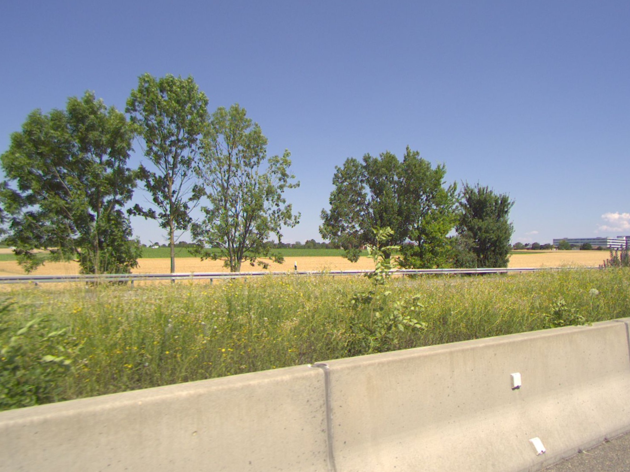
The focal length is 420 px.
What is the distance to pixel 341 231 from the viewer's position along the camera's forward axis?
1325 inches

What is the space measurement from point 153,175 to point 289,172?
28.1ft

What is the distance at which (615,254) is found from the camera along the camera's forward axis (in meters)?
9.41

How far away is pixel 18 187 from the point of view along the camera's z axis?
2034 centimetres

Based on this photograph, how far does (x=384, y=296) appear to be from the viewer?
13.1ft

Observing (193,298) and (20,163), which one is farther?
(20,163)

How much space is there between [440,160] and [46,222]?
28483 mm

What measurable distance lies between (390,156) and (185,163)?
15292 mm

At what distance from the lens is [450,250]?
120 feet

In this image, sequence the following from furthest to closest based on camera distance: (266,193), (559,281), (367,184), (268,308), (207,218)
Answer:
(367,184) → (207,218) → (266,193) → (559,281) → (268,308)

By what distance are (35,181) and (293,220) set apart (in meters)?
14.6

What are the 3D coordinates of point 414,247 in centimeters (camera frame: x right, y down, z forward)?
(792, 90, 3445)

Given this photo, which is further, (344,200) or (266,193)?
(344,200)

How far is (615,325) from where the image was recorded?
4198 mm

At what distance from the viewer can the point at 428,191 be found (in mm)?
37794

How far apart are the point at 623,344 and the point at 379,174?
28782 millimetres

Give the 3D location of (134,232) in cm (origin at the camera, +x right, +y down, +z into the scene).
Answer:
(-1013, -20, 2315)

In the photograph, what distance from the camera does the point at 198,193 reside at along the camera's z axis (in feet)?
86.2

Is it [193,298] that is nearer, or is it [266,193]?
[193,298]

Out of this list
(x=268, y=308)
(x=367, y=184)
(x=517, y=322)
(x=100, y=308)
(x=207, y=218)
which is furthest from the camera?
(x=367, y=184)

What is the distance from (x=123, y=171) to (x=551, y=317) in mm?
22812

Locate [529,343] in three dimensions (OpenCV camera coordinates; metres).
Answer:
(1.67, 0.81, 3.39)

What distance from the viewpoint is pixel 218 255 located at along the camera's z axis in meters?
26.1
